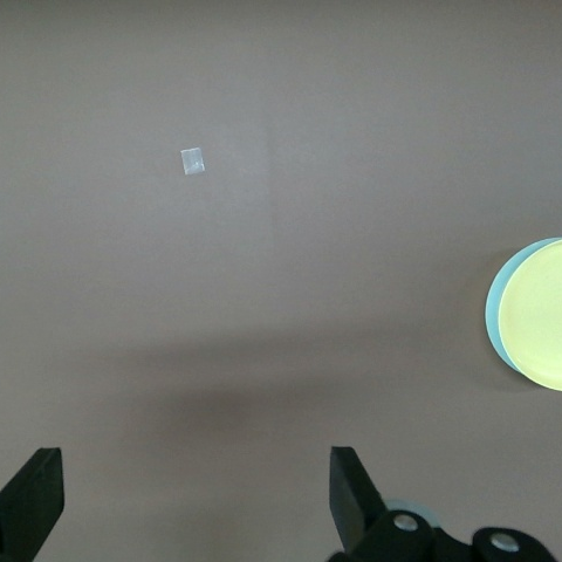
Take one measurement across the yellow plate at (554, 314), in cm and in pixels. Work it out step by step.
Real size: about 17.3 cm
Edge pixels: (547, 245), (547, 386)
Apparent size = 386 - 245 = 141 px
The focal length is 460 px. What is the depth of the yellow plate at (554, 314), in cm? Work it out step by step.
Depth = focal length * real size / apparent size = 460 * 17.3 / 141 = 56.4 cm
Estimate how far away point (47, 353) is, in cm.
58.6
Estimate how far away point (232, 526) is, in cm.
60.9
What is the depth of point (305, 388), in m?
0.582
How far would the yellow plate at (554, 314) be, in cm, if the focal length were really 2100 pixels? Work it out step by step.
Depth = focal length * real size / apparent size = 2100 * 17.3 / 141 = 257.7 cm
